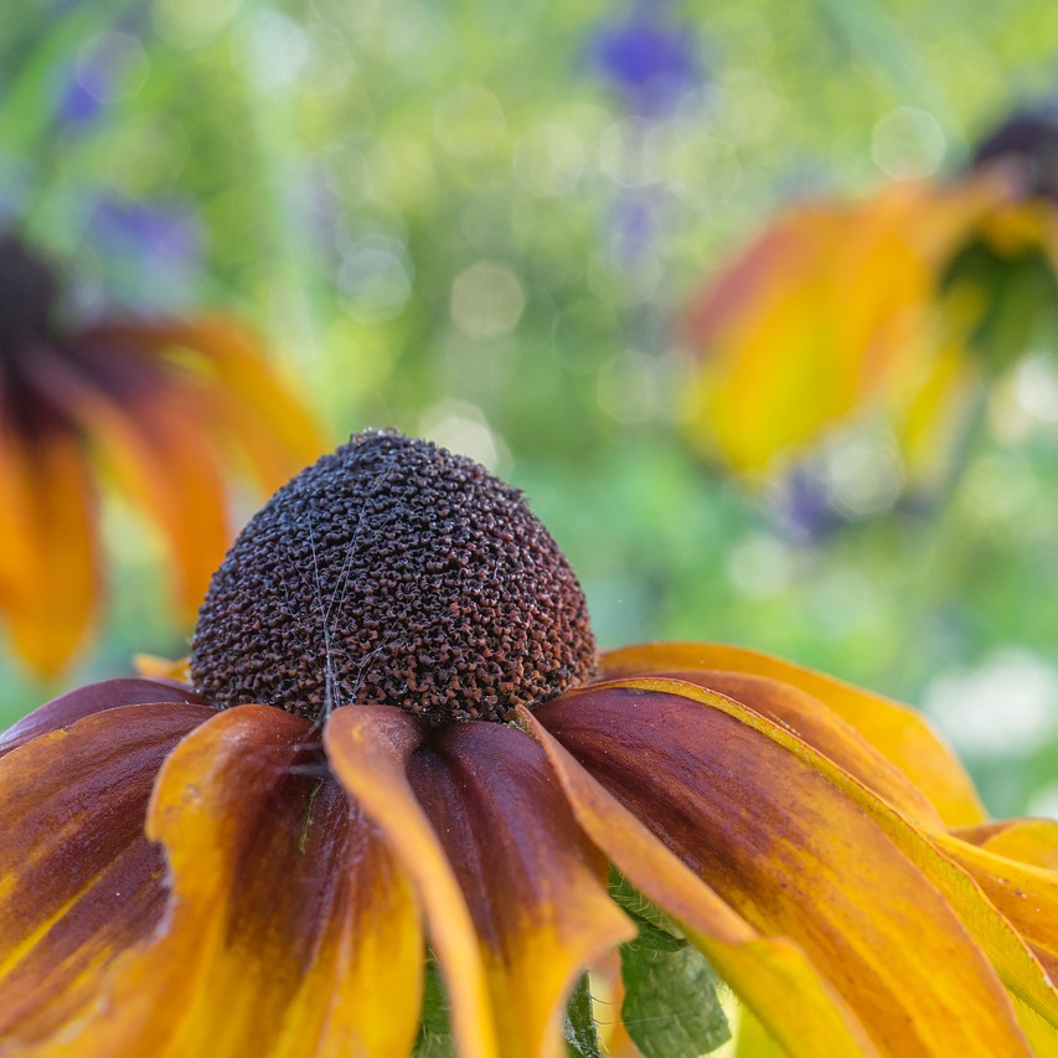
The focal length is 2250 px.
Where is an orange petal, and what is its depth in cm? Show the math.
Location: (794, 861)
Endpoints: (589, 690), (1027, 1052)
Span in pixels = sqrt((1027 - 589)^2 + (1052 - 690)^2) = 568 px
Physical span ≈ 2.6 cm
Depth = focal length * physical span / span in pixels = 2250 * 2.6 / 568 = 10.3 cm
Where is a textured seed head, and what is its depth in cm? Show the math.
Location: (392, 593)
Endpoints: (205, 599), (583, 593)
Span in pixels = sqrt((583 - 205)^2 + (599 - 593)^2) = 378 px
Physical span ≈ 2.0 cm
Depth = focal length * physical span / span in pixels = 2250 * 2.0 / 378 = 11.9 cm
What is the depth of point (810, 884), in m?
0.103
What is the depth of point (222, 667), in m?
0.118
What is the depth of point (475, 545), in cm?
12.1
